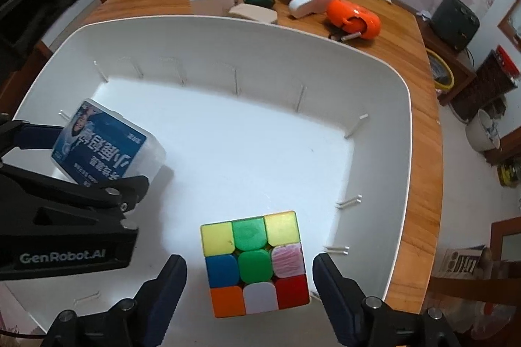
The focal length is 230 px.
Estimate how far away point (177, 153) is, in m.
0.188
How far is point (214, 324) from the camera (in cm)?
15.9
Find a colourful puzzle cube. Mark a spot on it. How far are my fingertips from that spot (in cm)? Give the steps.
Where the fingertips would meet: at (252, 261), depth ~ 12.9 cm
Colourful puzzle cube: at (256, 273), depth ~ 11.6 cm
Ahead = object depth - fingertip depth = 11.6 - 12.9 = -1.3 cm
Right of the fingertips ~ 0.2 cm
Down from the fingertips ~ 0.3 cm
Total distance = sqrt(ahead**2 + right**2 + down**2) = sqrt((-1.3)**2 + 0.2**2 + 0.3**2) = 1.3 cm
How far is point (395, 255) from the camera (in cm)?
8.6
